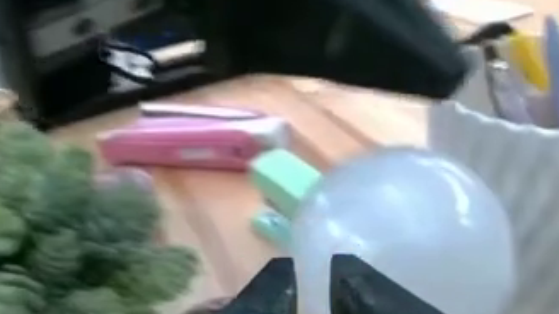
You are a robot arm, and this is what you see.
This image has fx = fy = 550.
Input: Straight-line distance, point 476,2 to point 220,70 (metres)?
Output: 0.72
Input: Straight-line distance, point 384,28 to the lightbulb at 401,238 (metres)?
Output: 0.06
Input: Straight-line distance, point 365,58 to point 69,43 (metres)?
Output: 0.08
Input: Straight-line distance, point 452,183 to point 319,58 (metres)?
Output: 0.06
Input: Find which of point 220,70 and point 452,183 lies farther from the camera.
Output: point 220,70
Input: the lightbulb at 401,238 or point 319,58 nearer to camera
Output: lightbulb at 401,238
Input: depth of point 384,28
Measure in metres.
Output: 0.16
